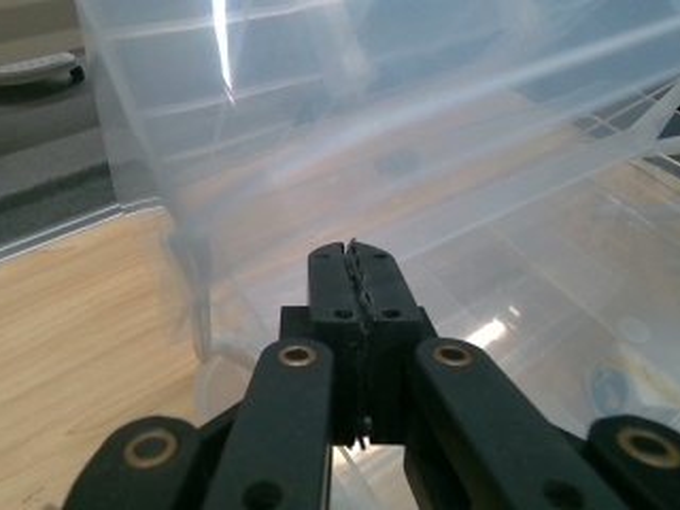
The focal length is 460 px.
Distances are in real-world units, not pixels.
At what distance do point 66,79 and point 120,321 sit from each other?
5.333 ft

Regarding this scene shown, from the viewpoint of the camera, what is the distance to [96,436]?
0.934 feet

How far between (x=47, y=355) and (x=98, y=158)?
1.20 meters

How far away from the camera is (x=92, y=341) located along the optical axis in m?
0.33

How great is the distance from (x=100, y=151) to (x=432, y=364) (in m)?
1.53

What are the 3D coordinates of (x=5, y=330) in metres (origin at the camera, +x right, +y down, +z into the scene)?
(-0.255, 0.058, 0.326)

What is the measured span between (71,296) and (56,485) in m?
0.15

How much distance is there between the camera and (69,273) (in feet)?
1.21

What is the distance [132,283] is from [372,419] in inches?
13.34

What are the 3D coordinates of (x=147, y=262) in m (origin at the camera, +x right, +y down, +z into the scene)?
(-0.167, 0.006, 0.384)

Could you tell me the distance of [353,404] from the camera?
3.19 inches

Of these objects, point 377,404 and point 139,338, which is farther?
point 139,338

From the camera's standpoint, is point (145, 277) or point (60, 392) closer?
point (60, 392)

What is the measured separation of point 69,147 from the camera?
4.414 feet

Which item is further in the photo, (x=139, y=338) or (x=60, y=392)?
(x=139, y=338)

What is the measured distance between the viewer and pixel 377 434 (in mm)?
81

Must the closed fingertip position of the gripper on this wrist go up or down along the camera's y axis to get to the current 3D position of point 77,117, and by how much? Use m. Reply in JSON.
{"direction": "up", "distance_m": 0.466}

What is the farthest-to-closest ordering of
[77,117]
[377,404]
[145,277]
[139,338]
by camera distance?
[77,117], [145,277], [139,338], [377,404]

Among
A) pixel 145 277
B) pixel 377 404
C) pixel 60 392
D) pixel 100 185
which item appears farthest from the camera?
pixel 100 185

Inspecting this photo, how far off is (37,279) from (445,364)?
0.40 meters

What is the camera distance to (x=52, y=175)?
1.25m

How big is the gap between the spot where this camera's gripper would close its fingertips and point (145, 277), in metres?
0.31

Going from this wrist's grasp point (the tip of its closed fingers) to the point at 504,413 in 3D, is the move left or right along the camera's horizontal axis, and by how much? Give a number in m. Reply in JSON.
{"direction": "right", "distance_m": 0.021}

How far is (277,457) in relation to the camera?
0.173 ft

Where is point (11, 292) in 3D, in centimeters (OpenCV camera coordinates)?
(-26.8, 3.0, 35.0)

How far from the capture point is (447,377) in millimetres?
68

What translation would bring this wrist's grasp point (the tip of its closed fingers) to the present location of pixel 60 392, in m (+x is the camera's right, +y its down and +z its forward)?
(-0.194, 0.089, 0.188)
